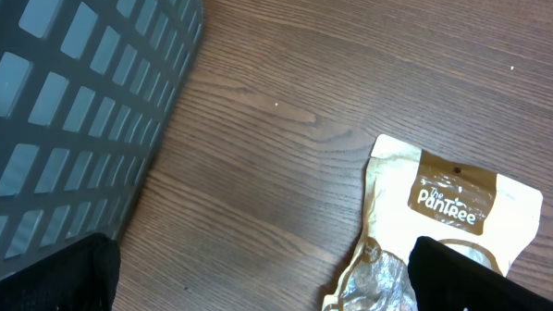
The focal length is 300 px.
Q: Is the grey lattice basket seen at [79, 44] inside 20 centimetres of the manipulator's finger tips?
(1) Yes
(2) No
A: 1
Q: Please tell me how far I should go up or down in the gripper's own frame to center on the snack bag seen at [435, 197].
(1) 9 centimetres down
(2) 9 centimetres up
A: 1
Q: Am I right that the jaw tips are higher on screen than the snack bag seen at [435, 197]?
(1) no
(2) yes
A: 1
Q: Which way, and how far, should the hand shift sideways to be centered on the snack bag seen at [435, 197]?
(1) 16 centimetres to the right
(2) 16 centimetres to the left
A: 1
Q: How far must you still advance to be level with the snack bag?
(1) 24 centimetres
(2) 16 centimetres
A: 2
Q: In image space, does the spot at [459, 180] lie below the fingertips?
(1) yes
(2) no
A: 2
